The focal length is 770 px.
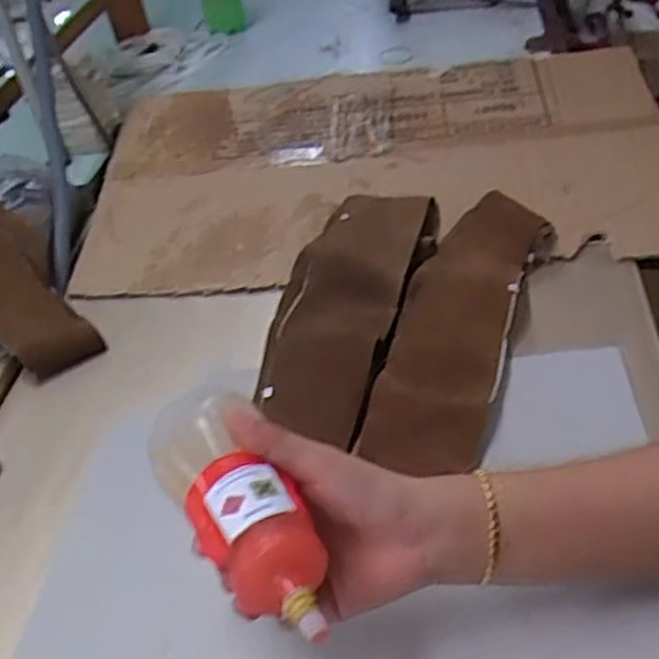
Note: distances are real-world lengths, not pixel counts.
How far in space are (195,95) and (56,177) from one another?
0.204 metres

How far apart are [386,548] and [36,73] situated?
25.67 inches

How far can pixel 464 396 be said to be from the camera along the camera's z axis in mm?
554

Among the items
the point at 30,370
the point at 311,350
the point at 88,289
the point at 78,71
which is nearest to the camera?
the point at 311,350

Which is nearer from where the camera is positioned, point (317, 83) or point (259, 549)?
point (259, 549)

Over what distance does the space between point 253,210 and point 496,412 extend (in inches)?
13.35

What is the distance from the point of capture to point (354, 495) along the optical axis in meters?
0.391

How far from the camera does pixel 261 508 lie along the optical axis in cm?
35.7

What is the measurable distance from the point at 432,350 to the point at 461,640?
218 mm

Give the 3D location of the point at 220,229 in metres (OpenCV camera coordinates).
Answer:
(-0.106, -0.097, 0.745)

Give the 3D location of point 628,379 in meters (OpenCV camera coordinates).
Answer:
(0.229, 0.038, 0.585)

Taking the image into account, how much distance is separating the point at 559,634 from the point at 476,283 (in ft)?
0.956

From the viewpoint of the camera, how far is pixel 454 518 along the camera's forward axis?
0.396m

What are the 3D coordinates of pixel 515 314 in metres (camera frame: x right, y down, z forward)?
(0.146, -0.012, 0.600)

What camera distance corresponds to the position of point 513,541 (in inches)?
15.63

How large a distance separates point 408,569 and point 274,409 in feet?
0.625

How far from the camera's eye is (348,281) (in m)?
0.629

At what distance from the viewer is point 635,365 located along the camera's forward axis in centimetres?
58.4

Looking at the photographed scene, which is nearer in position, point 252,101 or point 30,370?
point 30,370

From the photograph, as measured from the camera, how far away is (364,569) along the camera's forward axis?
397mm

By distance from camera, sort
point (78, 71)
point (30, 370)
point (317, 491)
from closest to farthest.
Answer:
point (317, 491)
point (30, 370)
point (78, 71)

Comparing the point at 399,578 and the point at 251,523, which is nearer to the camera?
the point at 251,523

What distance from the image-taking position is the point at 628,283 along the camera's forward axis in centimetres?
62.8
